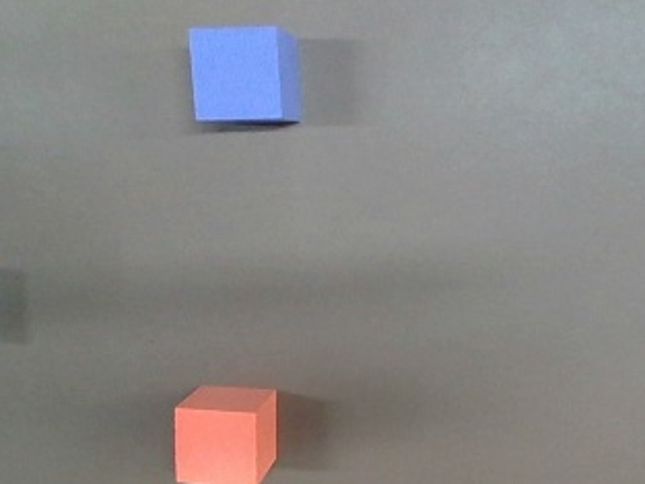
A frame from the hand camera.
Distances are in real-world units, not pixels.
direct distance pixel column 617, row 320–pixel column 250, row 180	30 cm
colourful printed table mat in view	NO
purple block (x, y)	column 244, row 75
